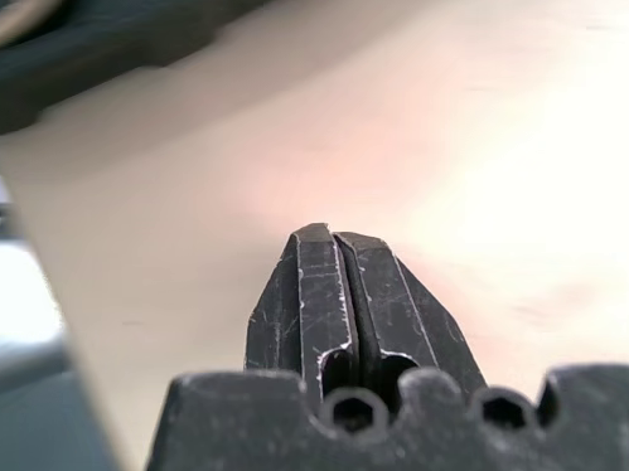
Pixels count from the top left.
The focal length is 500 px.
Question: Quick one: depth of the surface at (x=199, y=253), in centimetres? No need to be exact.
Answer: Approximately 11cm.

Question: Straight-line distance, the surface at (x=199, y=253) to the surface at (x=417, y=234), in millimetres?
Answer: 50mm

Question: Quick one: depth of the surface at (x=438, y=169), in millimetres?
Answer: 119mm, roughly.

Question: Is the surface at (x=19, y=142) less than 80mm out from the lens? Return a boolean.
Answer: false

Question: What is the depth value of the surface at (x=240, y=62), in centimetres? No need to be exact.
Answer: The surface at (x=240, y=62) sits about 13cm away.

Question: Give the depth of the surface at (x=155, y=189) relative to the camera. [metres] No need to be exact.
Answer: 0.12m from the camera.

